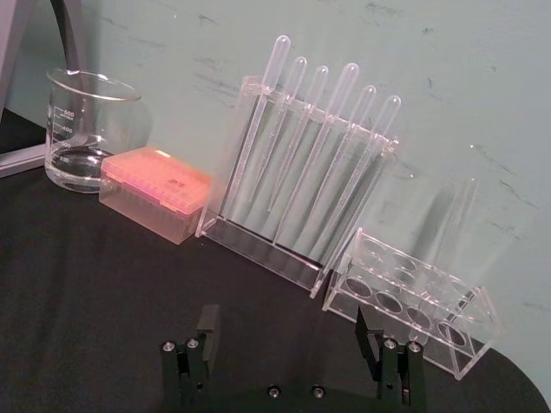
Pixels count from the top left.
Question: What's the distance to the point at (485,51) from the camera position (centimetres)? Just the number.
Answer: 31

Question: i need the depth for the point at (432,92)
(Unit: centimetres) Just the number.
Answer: 33

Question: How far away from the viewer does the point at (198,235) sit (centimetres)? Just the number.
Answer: 39

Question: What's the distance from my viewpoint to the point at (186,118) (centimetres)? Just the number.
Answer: 42

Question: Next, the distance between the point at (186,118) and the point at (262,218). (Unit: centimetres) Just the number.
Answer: 16

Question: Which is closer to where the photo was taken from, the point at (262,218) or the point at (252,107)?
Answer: point at (252,107)

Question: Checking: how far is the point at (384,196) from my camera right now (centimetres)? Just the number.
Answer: 39

